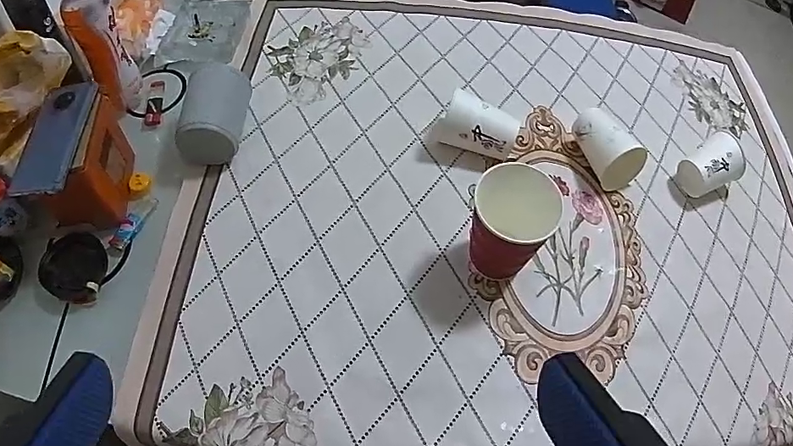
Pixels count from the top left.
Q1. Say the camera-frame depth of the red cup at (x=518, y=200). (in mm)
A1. Roughly 471 millimetres

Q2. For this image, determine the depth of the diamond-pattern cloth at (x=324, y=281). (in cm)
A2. Roughly 55.1 centimetres

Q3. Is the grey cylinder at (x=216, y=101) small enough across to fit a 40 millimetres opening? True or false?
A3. False

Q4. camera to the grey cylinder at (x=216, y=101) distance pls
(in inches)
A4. Roughly 24.1 inches

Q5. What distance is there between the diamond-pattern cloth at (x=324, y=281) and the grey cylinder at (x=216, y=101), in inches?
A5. Roughly 9.9 inches

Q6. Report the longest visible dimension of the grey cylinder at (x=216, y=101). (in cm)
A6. Roughly 12.8 centimetres

